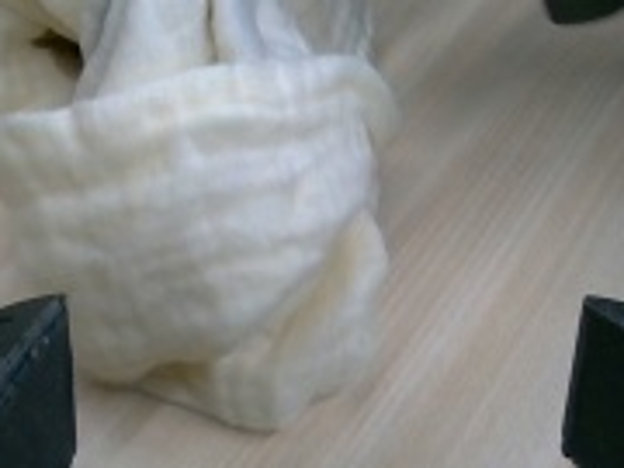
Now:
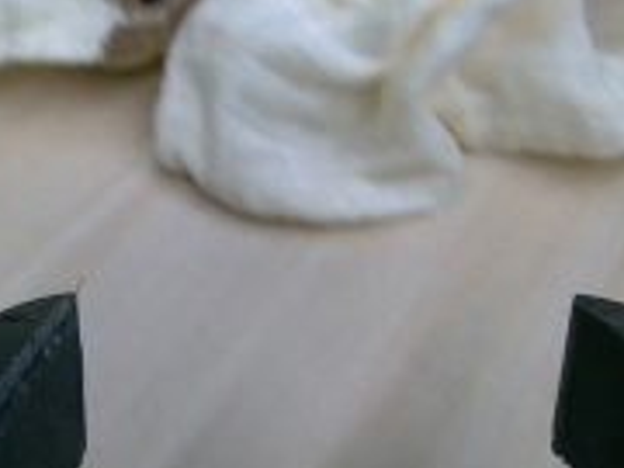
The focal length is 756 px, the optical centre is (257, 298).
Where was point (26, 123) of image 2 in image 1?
out of view
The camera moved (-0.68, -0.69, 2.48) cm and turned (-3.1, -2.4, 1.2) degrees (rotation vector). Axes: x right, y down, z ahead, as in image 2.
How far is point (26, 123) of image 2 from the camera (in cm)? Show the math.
Match in image 1: out of view, so can't triangulate
Depth ≈ 16.6 cm
